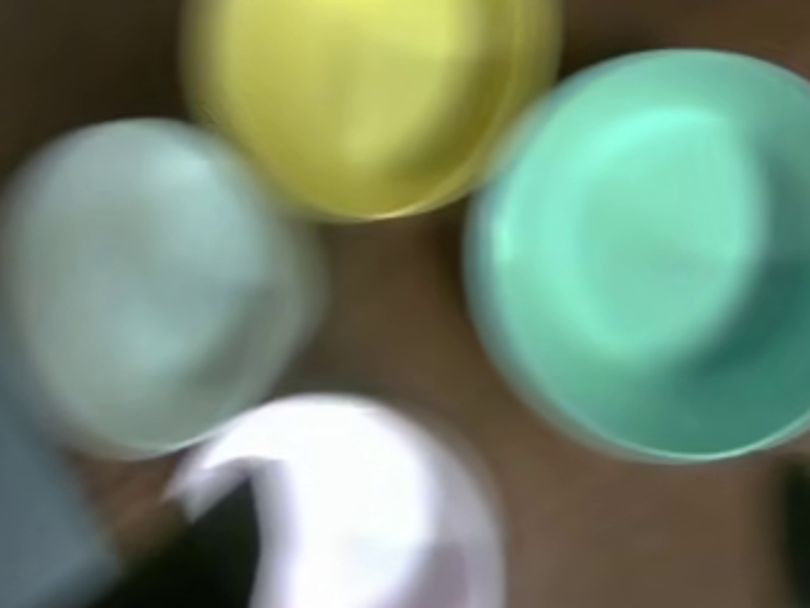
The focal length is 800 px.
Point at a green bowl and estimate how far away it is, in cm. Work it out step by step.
Position in the image: (690, 231)
Endpoints: (688, 50), (688, 460)
Size in pixels = 460 - 50 = 410 px
True size ≈ 12.7 cm
Distance from the camera = focal length · true size / size in pixels = 800 · 12.7 / 410 = 24.8 cm
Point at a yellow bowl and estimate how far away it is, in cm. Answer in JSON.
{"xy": [371, 28], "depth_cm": 30.0}
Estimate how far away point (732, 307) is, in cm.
26.6
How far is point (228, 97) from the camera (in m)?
0.274
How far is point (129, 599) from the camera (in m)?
0.064
